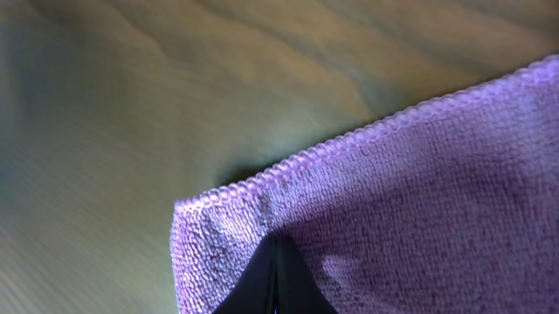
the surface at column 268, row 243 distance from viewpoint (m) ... 0.086
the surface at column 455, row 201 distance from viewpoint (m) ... 0.075
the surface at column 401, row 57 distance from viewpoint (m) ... 0.078
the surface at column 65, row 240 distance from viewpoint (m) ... 0.148
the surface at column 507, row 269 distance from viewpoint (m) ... 0.071
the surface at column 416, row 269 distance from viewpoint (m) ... 0.079
